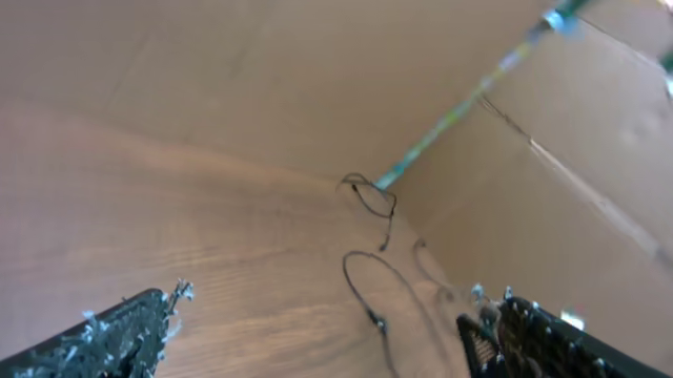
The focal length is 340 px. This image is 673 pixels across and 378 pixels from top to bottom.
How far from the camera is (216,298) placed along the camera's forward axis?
0.453 m

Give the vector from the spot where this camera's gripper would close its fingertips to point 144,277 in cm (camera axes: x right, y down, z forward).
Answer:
(-23.1, 7.2, 31.2)

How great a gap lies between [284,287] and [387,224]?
0.542 m

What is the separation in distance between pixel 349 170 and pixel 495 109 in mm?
484

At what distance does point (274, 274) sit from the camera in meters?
0.560

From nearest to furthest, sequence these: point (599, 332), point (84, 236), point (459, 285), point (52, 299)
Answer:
point (52, 299), point (84, 236), point (599, 332), point (459, 285)

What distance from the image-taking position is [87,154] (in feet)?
1.592

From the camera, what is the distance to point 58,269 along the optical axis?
13.86 inches

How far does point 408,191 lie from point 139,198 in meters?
0.874

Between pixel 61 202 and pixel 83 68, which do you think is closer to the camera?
pixel 61 202

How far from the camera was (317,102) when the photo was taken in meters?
0.770

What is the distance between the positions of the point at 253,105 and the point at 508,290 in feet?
2.738

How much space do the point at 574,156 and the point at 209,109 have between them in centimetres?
90.7

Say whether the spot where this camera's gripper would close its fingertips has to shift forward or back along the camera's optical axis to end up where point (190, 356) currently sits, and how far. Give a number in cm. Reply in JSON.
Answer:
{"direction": "forward", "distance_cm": 28.1}

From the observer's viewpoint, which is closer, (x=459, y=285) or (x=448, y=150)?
(x=459, y=285)

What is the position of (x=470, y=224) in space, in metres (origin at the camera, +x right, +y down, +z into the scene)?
(0.406, 0.104, 1.041)

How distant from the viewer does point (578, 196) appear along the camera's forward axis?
88.1 cm

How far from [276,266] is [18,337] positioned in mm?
331

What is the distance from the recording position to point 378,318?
0.658 metres

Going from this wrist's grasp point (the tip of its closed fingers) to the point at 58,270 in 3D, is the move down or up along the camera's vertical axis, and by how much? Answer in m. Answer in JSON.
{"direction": "down", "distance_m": 0.050}

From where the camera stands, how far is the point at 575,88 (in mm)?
914

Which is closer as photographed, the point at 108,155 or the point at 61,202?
the point at 61,202

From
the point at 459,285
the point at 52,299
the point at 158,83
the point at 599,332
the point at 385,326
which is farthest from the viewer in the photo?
the point at 459,285

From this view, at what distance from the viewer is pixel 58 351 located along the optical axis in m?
0.060

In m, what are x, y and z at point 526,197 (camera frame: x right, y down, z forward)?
(0.531, 0.022, 0.957)

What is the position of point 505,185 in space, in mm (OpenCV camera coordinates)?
(490, -14, 994)

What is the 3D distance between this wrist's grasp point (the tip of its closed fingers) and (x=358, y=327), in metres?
0.548
